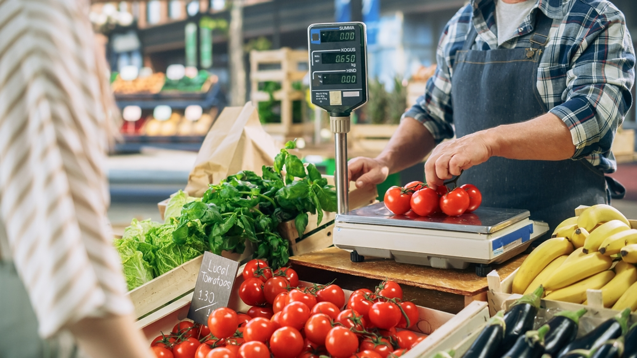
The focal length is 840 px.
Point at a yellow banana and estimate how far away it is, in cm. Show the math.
Location: (581, 288)
Edge pixels: (545, 299), (615, 274)
Apparent size = √((615 - 545)² + (299 - 274)²) = 74 px
True size ≈ 13.0 cm
Distance = focal length × true size / apparent size = 840 × 13.0 / 74 = 147.6 cm
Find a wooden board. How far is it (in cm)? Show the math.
Location: (404, 272)
Edge pixels: (290, 259), (509, 274)
Apparent size = √((509 - 290)² + (274 - 259)²) = 220 px
True size ≈ 42.7 cm
Distance = focal length × true size / apparent size = 840 × 42.7 / 220 = 163.0 cm
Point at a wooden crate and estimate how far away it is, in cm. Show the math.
Location: (286, 90)
Edge pixels: (273, 49), (291, 138)
Apparent size = √((291 - 273)² + (138 - 49)²) = 91 px
True size ≈ 43.8 cm
Distance = focal length × true size / apparent size = 840 × 43.8 / 91 = 404.3 cm
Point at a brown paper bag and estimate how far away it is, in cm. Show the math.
Location: (232, 149)
Edge pixels: (186, 191), (260, 122)
Apparent size = √((260 - 186)² + (191 - 122)²) = 101 px
True size ≈ 24.8 cm
Distance = focal length × true size / apparent size = 840 × 24.8 / 101 = 206.3 cm
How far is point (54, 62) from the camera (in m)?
1.100
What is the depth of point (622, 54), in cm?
178.6
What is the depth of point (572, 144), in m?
1.732
